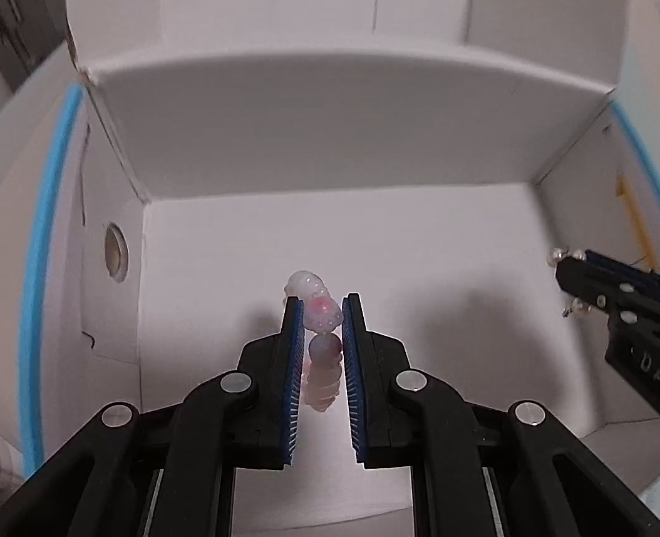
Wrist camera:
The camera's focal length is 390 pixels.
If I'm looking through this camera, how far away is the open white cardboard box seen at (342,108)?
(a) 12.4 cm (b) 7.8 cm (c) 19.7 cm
c

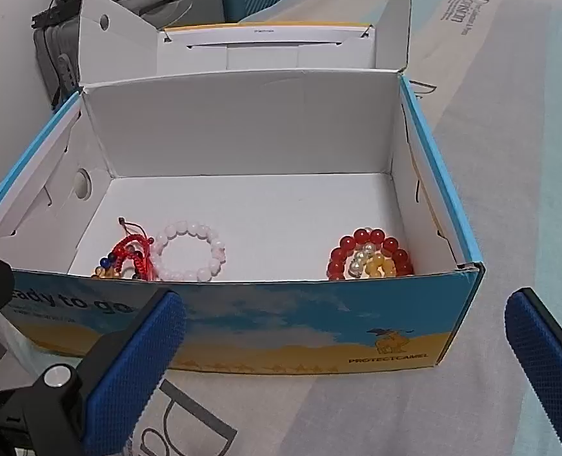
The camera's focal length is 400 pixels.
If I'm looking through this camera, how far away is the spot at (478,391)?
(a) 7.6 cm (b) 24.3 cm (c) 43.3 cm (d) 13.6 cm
b

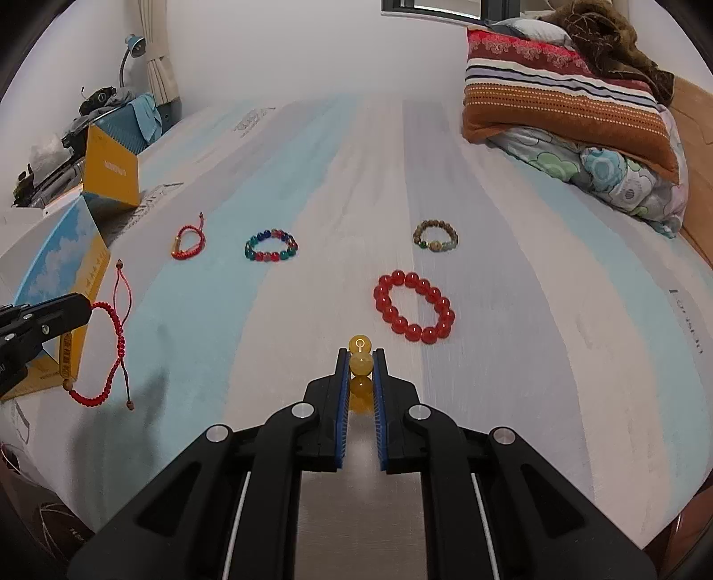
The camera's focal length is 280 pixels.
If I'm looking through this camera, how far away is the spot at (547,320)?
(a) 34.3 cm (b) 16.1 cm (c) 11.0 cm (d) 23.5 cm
d

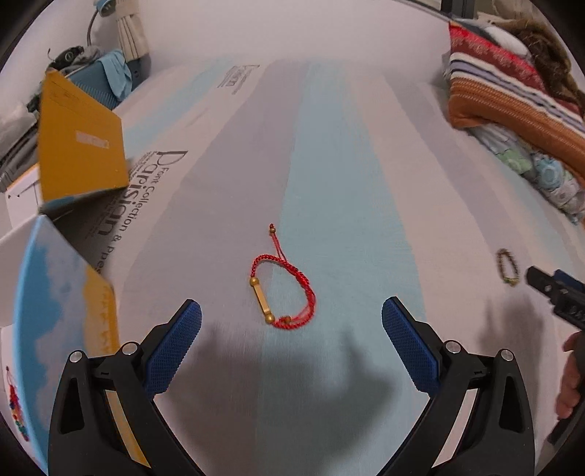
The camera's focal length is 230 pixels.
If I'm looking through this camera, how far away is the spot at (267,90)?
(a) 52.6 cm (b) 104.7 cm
a

